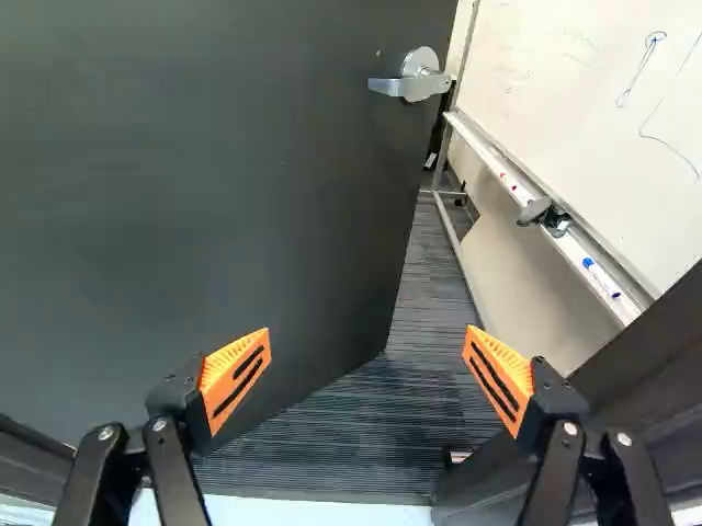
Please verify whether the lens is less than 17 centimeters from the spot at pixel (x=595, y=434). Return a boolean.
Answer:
True
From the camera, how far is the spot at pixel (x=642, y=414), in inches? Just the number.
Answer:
9.1
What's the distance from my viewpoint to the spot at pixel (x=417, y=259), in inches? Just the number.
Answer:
65.9
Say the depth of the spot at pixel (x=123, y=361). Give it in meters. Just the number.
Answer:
0.506
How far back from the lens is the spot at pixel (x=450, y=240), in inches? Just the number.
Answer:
66.8
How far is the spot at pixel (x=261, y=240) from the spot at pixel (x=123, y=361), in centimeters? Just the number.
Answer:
36.0
